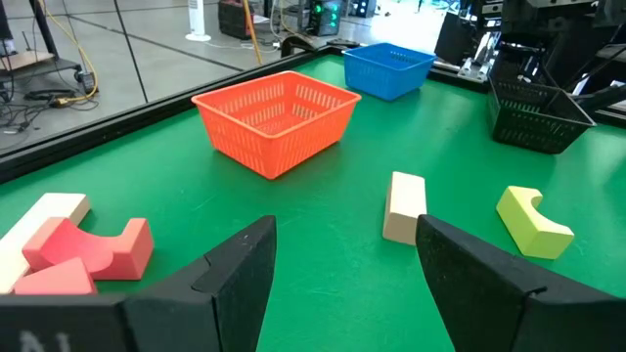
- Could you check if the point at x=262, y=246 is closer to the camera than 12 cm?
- yes
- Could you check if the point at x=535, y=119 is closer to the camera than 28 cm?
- no
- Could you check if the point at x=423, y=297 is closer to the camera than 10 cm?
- no
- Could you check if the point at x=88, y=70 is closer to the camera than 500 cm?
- yes
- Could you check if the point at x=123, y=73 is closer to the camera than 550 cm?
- yes
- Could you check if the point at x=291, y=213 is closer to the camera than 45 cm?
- yes
